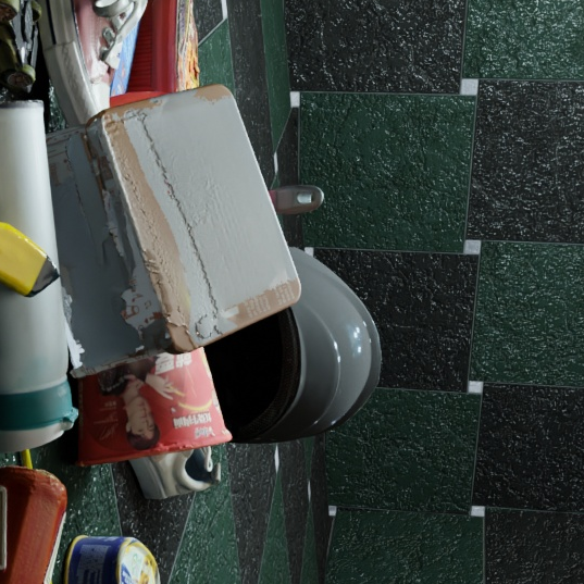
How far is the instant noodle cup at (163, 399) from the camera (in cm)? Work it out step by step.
Opposite edges: (77, 421), (217, 398)
True span ≈ 12.5 cm
Span in pixels = sqrt((217 - 77)^2 + (421 - 398)^2) = 142 px
Focal length ≈ 1000 px
Distance = focal length * true span / span in pixels = 1000 * 12.5 / 142 = 88.0 cm
